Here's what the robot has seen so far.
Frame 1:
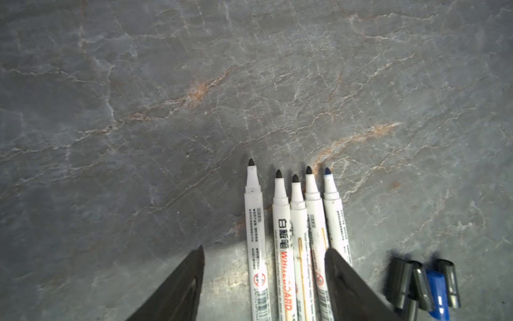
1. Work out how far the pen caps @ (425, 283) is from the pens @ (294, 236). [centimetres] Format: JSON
{"result_cm": 12.1}
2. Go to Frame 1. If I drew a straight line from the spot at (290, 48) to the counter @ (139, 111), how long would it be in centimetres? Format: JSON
{"result_cm": 13.0}
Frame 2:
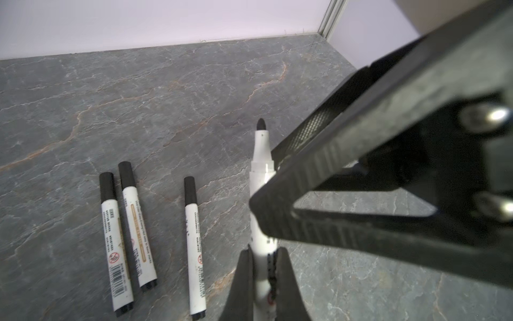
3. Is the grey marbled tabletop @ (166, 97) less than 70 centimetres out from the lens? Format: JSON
{"result": true}
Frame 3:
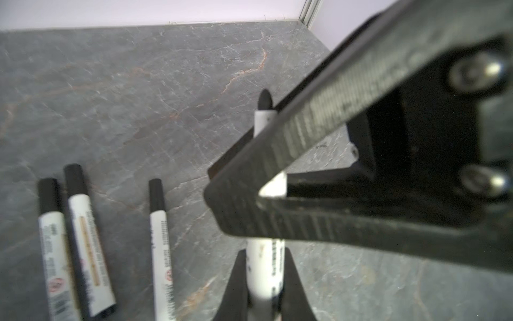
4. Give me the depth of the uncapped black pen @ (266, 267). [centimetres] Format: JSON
{"result_cm": 5.9}
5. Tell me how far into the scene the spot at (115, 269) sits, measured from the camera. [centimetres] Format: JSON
{"result_cm": 16.2}
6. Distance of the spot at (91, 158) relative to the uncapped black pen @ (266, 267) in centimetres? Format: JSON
{"result_cm": 24.0}
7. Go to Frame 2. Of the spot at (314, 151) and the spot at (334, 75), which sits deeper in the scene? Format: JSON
{"result": "spot at (334, 75)"}
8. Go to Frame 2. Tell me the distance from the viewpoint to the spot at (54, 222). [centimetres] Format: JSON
{"result_cm": 18.5}
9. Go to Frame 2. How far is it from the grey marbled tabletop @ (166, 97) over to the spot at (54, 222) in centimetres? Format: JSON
{"result_cm": 20.3}
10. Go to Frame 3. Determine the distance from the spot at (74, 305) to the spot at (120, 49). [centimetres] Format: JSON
{"result_cm": 31.7}
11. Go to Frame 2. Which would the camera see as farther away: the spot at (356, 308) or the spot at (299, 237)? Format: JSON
{"result": "spot at (356, 308)"}
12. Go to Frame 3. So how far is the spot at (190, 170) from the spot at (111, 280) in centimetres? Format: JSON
{"result_cm": 11.9}
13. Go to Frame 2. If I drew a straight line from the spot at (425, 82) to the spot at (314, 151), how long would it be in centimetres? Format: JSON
{"result_cm": 2.9}
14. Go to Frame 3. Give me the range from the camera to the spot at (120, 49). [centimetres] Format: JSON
{"result_cm": 28.9}
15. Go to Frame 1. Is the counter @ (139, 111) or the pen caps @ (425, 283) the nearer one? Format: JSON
{"result": "counter"}
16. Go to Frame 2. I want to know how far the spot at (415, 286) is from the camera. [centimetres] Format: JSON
{"result_cm": 23.6}
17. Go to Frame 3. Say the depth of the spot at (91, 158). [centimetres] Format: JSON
{"result_cm": 20.1}
